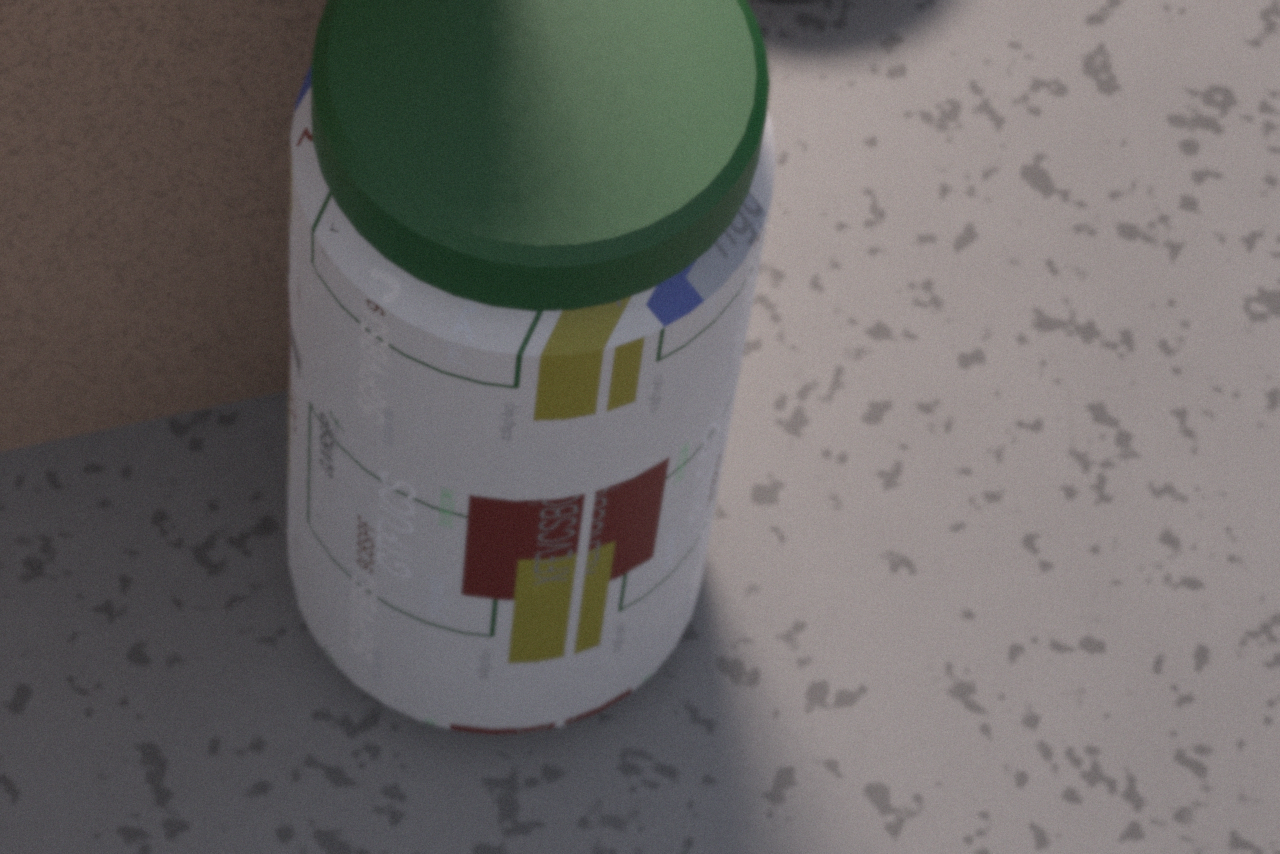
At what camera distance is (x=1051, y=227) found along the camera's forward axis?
0.735 metres

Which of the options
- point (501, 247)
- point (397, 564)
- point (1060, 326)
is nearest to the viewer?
point (501, 247)

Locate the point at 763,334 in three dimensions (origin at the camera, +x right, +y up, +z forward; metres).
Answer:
(0.020, 0.015, 0.720)

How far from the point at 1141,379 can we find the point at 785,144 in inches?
2.87

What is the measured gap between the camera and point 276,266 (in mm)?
674

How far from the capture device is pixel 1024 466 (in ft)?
2.333

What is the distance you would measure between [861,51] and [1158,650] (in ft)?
0.400

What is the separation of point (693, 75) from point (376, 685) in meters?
0.138

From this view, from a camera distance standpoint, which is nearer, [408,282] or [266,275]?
[408,282]

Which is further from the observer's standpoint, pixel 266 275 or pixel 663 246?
pixel 266 275

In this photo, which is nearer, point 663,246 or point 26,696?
point 663,246

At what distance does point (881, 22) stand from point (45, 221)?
0.570 ft

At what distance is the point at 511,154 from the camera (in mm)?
566

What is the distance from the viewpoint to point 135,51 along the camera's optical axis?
24.15 inches

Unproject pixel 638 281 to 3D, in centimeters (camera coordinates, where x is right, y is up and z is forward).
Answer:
(0.0, 1.9, 56.9)

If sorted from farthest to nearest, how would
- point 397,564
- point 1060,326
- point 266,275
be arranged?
point 1060,326 → point 266,275 → point 397,564

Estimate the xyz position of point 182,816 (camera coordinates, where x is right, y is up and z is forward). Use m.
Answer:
(-0.070, -0.060, 0.669)

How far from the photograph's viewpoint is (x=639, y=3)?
579 mm

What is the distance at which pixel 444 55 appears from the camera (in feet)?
1.878

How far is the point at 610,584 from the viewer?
2.094 feet

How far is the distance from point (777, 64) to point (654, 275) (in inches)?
7.22

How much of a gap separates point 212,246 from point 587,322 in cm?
10.8

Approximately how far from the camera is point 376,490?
0.619 metres
